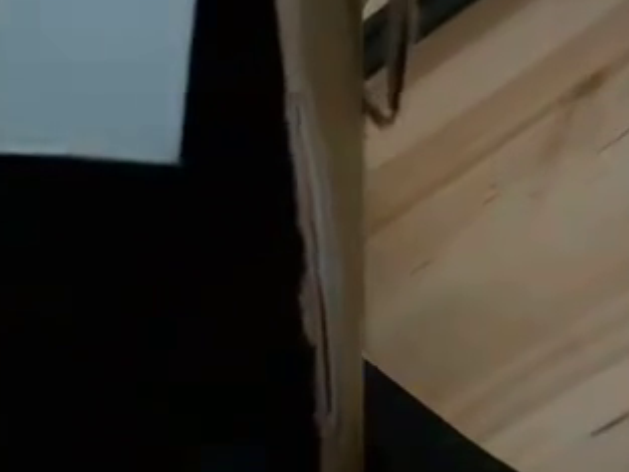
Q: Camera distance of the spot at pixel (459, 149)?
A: Maybe 0.312 meters.
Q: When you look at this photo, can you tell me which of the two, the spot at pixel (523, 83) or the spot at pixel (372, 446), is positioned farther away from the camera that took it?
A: The spot at pixel (523, 83) is further.
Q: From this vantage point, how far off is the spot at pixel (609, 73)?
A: The spot at pixel (609, 73) sits about 0.303 meters away.
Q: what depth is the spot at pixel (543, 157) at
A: It's 0.306 meters away.
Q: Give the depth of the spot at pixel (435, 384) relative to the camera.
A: It's about 0.308 meters away.
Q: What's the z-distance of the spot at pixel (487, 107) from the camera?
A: About 0.311 meters from the camera.
